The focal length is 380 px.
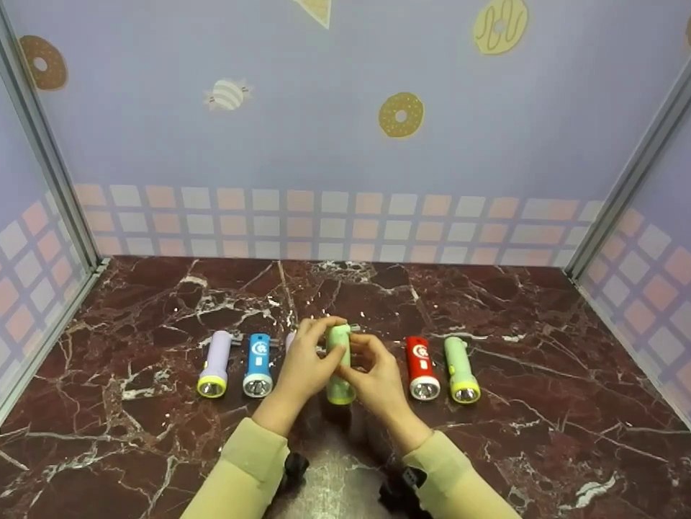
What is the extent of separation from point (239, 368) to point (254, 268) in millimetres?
278

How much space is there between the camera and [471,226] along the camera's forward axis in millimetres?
937

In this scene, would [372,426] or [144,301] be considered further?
[144,301]

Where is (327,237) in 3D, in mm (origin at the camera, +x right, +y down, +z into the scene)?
(-45, -53, 912)

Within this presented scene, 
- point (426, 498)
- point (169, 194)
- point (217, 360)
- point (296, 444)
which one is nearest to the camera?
point (426, 498)

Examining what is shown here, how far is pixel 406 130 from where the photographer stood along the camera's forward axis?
77.5cm

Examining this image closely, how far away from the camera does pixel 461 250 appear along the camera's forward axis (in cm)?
97.8

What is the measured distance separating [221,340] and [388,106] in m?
0.55

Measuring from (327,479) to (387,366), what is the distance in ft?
0.60

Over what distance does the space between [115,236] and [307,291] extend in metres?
0.48

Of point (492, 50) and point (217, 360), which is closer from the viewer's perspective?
point (217, 360)

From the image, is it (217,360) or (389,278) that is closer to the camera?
(217,360)

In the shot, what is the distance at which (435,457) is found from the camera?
0.48m

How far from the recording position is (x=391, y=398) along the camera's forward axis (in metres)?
0.52

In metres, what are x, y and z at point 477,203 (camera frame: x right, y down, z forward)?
(0.300, -0.126, 0.902)

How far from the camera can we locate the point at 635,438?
2.136 feet

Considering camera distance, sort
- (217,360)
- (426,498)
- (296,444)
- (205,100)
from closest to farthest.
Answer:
(426,498) < (296,444) < (217,360) < (205,100)

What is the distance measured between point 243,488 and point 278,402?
103 mm

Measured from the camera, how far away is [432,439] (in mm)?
504

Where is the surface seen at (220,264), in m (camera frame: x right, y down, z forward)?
(-0.299, 0.013, 0.879)

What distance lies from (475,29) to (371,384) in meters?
0.62

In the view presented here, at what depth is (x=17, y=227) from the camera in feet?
2.16

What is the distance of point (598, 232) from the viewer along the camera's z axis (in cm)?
94.4
